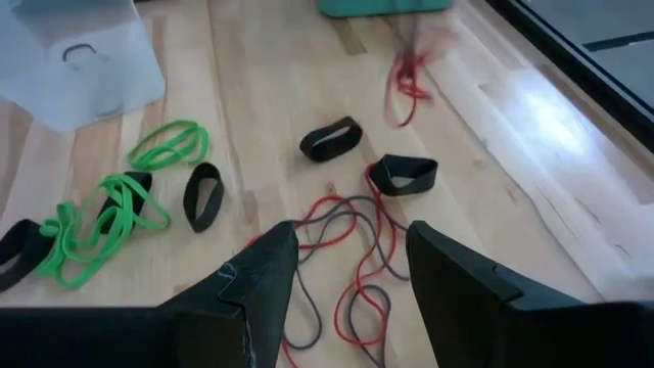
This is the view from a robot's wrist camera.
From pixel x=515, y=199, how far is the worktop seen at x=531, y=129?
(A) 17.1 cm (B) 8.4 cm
(B) 8.4 cm
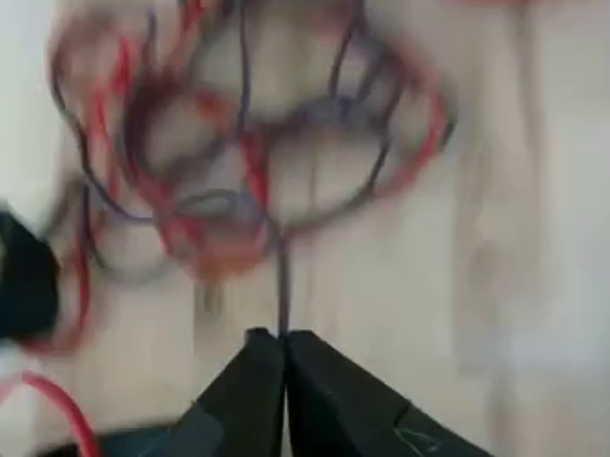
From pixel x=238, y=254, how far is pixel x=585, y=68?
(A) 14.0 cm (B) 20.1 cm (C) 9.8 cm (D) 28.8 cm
(C) 9.8 cm
